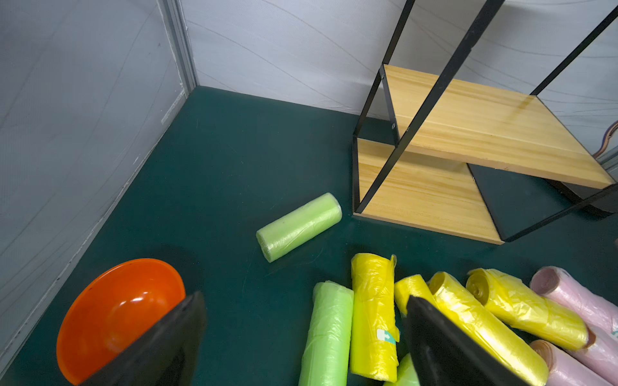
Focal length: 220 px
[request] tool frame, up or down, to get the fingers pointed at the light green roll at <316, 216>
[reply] Down.
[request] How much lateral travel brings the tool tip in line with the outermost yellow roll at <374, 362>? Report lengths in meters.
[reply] 0.075 m right.
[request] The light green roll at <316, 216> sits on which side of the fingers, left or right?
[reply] Right.
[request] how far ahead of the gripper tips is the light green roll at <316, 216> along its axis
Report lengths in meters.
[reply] About 0.223 m.
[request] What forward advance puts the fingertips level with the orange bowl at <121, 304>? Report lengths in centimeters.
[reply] About 10.6 cm.
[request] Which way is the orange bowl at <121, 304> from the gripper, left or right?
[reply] Left.
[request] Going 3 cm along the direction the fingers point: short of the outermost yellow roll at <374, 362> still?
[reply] Yes.
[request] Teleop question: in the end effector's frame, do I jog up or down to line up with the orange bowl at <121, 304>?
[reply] Down.
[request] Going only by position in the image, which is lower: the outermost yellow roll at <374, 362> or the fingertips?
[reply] The outermost yellow roll at <374, 362>.
